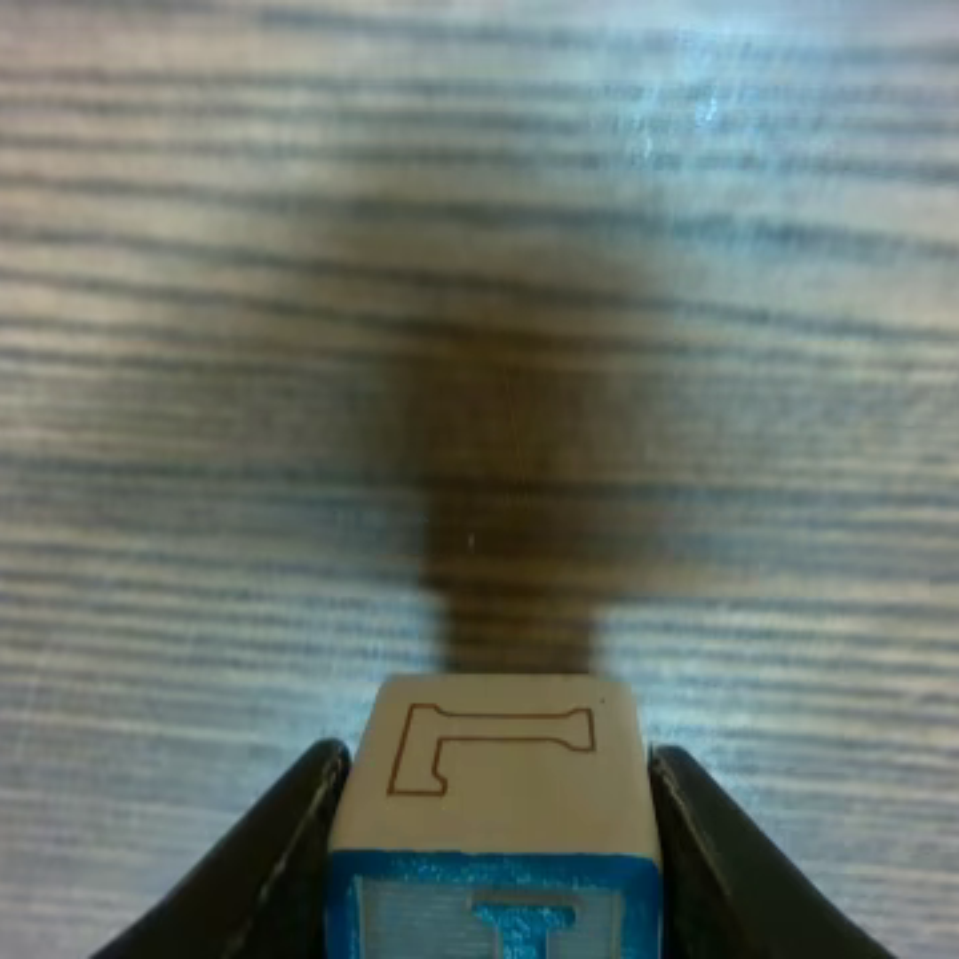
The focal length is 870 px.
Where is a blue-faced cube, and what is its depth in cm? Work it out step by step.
Position in the image: (494, 829)
Opposite edges: (336, 816), (653, 816)
Span in the image = 653 - 336 = 317 px
True span ~ 2.9 cm
Depth = focal length * true span / span in the image = 870 * 2.9 / 317 = 8.0 cm
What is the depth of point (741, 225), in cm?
10.9
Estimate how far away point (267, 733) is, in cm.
12.8
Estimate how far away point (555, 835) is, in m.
0.07
